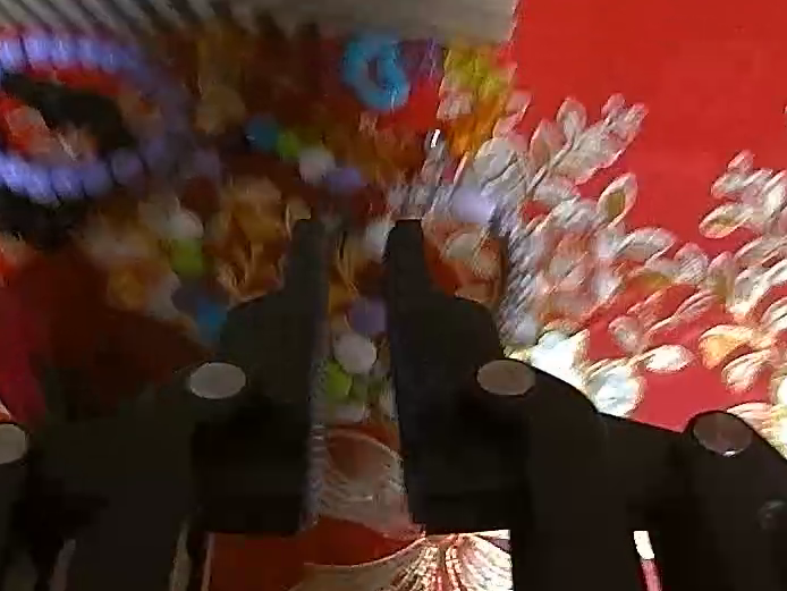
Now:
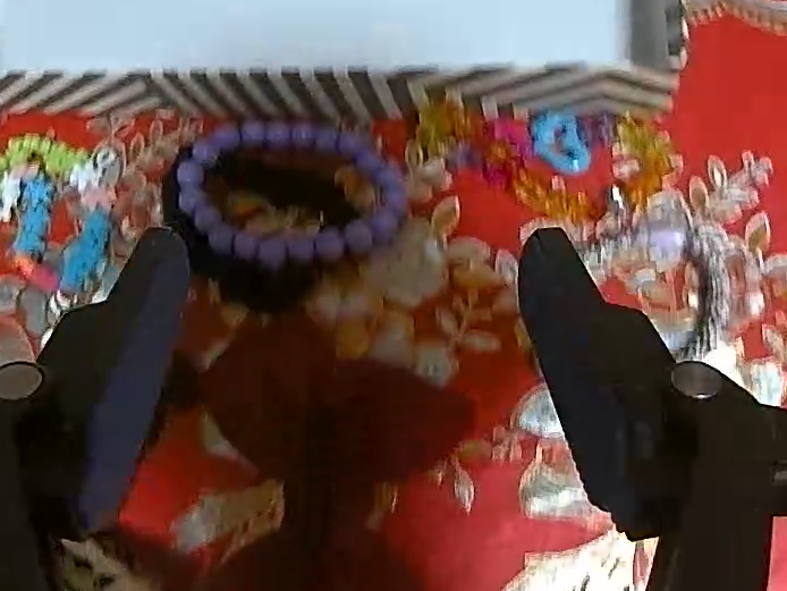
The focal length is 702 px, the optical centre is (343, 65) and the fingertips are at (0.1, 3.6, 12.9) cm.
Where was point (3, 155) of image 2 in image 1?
out of view
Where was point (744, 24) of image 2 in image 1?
out of view
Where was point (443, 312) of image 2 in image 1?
[223, 264]
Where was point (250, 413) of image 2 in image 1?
[11, 362]
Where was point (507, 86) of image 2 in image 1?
[301, 0]
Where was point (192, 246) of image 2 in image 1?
out of view
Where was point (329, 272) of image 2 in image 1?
[102, 209]
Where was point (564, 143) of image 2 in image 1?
[379, 72]
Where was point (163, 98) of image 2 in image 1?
out of view
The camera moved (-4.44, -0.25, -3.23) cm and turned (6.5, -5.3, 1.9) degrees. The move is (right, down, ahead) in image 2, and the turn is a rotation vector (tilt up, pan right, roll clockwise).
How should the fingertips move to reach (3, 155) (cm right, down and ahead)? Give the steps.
Match in image 1: out of view, so can't triangulate
Depth by eye ≈ 27.0 cm
Right of the camera ≈ -14.3 cm
Down from the camera ≈ 3.8 cm
From the fingertips = (right, down, depth) - fingertips = (-14.3, 3.8, 27.0) - (0.1, 3.6, 12.9) = (-14.4, 0.2, 14.1) cm
If I closed now, would that point be between the fingertips? no
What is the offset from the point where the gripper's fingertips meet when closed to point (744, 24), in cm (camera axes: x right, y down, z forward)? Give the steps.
Match in image 1: out of view, so can't triangulate
Depth by eye ≈ 22.8 cm
Right of the camera ≈ 14.8 cm
Down from the camera ≈ -1.5 cm
From the fingertips = (right, down, depth) - fingertips = (14.8, -1.5, 22.8) - (0.1, 3.6, 12.9) = (14.7, -5.1, 9.9) cm
If I closed now, would that point be between the fingertips? no
